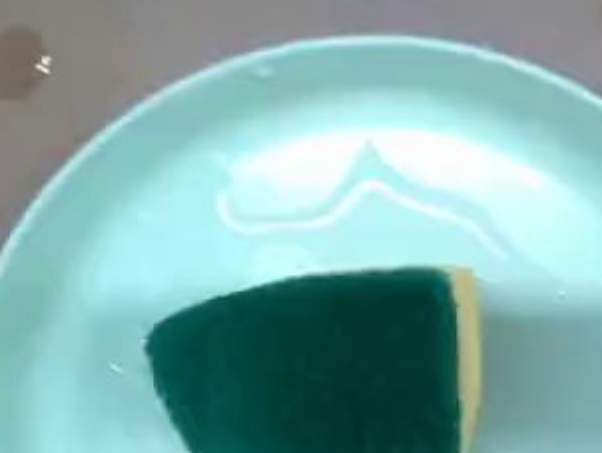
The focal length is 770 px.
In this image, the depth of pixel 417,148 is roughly 0.173m.
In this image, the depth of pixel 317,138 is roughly 0.177m.
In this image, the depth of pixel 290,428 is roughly 0.116m.
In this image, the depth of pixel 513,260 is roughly 0.169m.
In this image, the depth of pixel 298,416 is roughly 0.116m.
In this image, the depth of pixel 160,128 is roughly 0.175m.
